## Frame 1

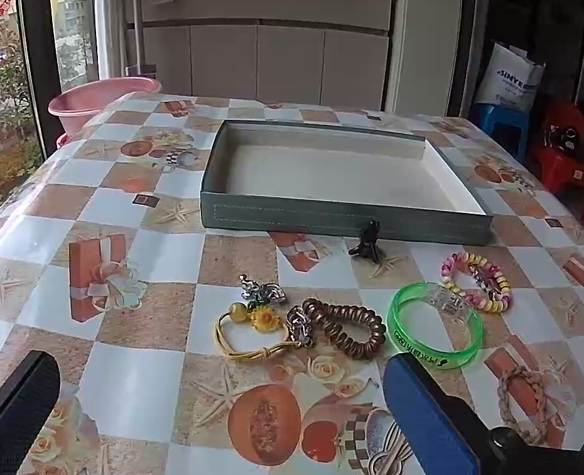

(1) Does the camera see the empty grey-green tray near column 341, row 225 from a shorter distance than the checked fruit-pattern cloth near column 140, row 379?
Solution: No
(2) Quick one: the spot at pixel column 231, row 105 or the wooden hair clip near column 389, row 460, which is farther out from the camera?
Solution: The spot at pixel column 231, row 105
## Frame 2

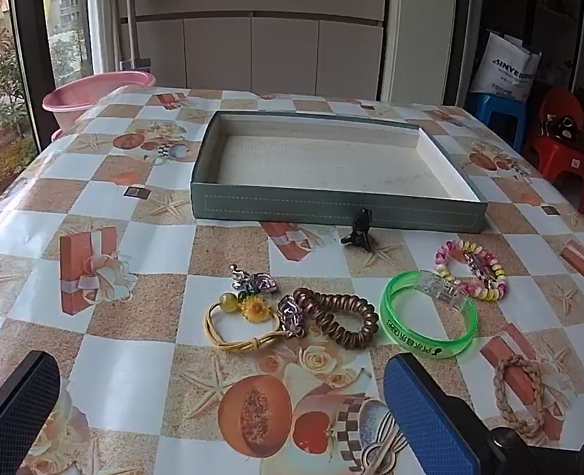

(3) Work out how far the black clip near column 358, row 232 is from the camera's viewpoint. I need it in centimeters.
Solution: 32.9 cm
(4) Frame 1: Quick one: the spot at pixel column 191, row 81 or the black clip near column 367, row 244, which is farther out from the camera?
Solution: The spot at pixel column 191, row 81
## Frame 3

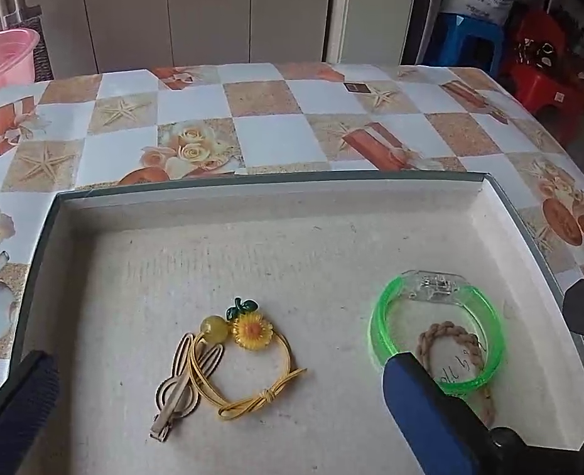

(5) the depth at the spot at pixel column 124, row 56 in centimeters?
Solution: 127.4 cm
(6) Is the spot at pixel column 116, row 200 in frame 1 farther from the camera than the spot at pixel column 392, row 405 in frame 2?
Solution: Yes
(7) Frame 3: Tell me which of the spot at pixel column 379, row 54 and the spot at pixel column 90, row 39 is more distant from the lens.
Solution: The spot at pixel column 379, row 54
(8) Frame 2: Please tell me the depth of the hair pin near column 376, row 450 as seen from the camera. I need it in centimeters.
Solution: 18.9 cm
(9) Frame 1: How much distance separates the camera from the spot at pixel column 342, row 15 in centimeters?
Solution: 145.3 cm
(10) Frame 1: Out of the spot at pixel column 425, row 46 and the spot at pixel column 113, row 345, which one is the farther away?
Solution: The spot at pixel column 425, row 46
